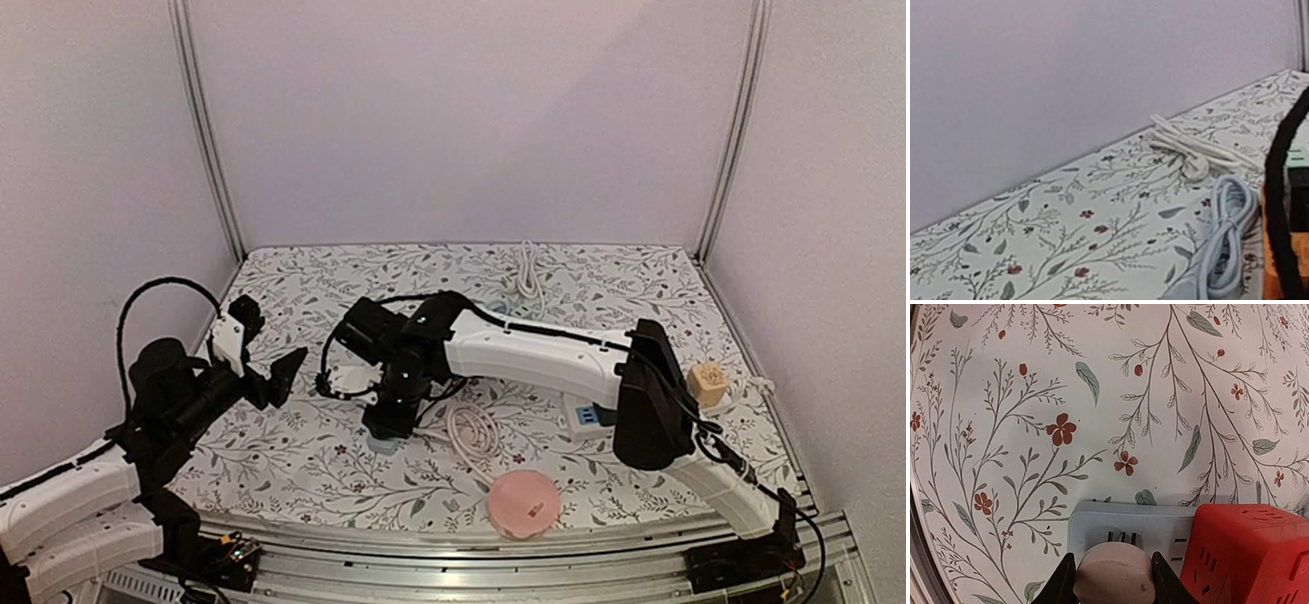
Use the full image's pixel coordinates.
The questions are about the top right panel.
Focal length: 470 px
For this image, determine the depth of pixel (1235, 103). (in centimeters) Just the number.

80.3

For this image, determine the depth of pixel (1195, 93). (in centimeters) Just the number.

80.7

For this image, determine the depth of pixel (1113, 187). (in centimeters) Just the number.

59.9

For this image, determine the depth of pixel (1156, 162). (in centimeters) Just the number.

64.3

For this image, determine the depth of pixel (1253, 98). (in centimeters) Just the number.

81.0

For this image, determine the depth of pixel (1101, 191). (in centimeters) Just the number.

59.5

